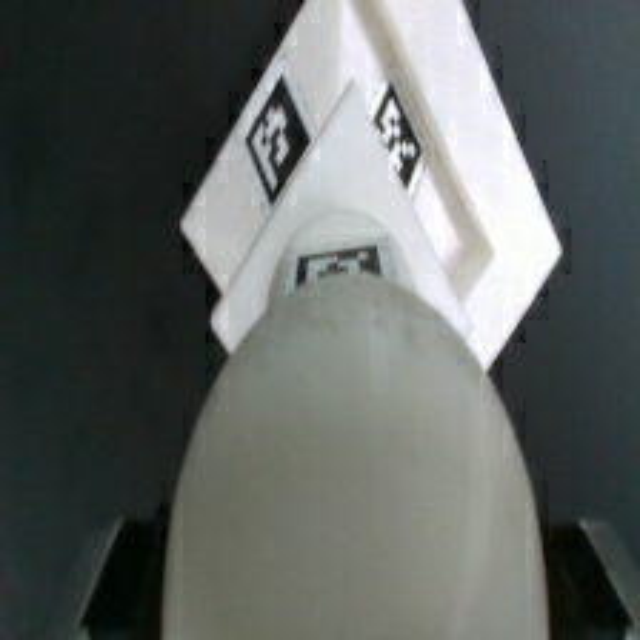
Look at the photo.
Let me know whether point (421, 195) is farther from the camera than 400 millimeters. no
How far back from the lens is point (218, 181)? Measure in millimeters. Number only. 175
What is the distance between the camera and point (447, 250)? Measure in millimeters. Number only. 187
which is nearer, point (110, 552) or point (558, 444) point (110, 552)
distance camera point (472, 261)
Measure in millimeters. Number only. 180
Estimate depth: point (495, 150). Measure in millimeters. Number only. 165
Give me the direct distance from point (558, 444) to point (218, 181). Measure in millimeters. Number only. 178
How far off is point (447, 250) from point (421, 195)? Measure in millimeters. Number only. 18
